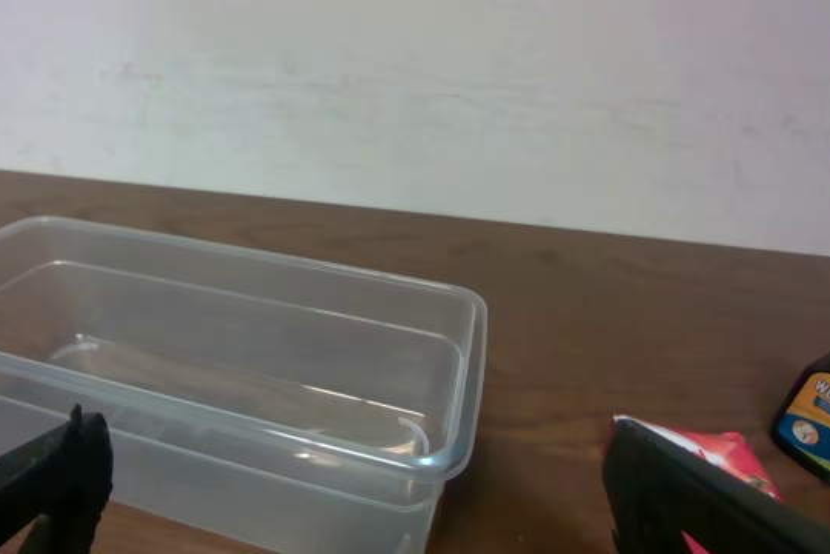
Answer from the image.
Prompt: For a person standing where the camera is and facing the same way, which hand, left or right, is farther from the container at (277,371)?
Response: right

Prompt: If the small bottle at (813,420) were knocked straight sideways toward the farther of the photo's left and right edges, which edge would it head for, left or right?
Response: left

Prompt: If the image gets a direction arrow showing which way the gripper must move to reach the small bottle at (813,420), does it point right or left?
Response: right

